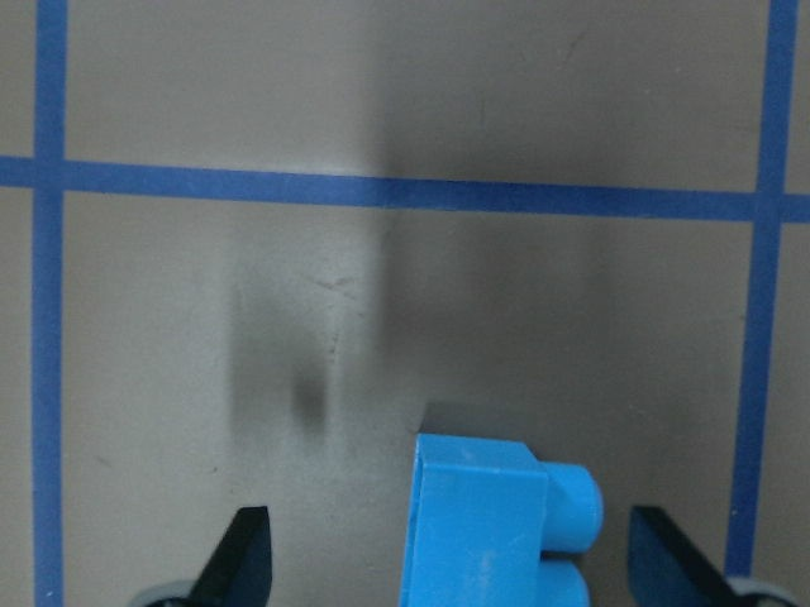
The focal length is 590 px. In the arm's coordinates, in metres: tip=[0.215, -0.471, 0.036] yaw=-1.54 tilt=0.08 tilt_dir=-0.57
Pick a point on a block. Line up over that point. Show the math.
Block: at (494, 524)
Spot straight below the gripper: (449, 499)
Gap right in the image ≈ 0.014 m
Gap up in the image ≈ -0.007 m
Image right, in the arm's axes = (cos(yaw), sin(yaw)) = (cos(-1.54), sin(-1.54)) = (0.031, -1.000)
Image up, in the arm's axes = (-sin(yaw), cos(yaw)) = (1.000, 0.031)
Move = gap right × image right + gap up × image up = 0.014 × (0.031, -1.000) + (-0.007) × (1.000, 0.031) = (-0.007, -0.014) m
New position = tip + move = (0.215, -0.471) + (-0.007, -0.014) = (0.208, -0.485) m
Length of the move = √((-0.007)² + (-0.014)²) = 0.016 m
Lined up to begin with (within 0.02 m)? 0.016 < 0.02, so yes
